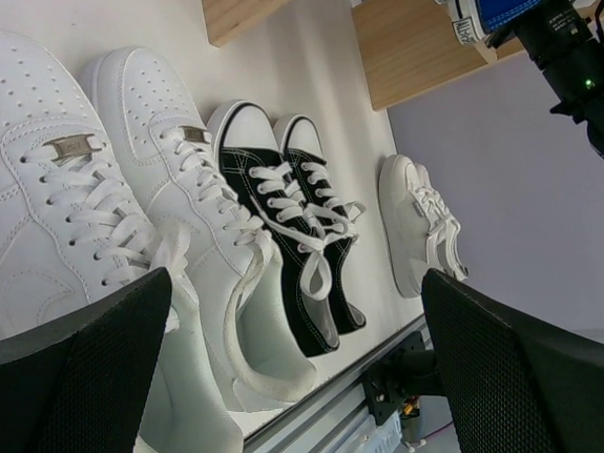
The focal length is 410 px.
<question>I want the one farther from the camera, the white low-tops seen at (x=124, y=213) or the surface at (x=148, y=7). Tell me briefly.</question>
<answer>Probably the surface at (x=148, y=7).</answer>
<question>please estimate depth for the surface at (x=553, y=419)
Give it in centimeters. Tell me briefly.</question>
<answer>That's 7.3 cm.</answer>
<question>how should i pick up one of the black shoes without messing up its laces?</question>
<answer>grip it gently by the heel</answer>
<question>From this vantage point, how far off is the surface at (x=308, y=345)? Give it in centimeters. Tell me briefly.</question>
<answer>The camera is 36.3 cm from the surface at (x=308, y=345).</answer>
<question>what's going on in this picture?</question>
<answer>a couple of pairs of white sneakers and a black pair with white laces sit on a pale surface, seen between dark gripper fingers.</answer>
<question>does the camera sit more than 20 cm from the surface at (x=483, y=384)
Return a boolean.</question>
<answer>false</answer>
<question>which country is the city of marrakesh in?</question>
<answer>marrakesh is in morocco.</answer>
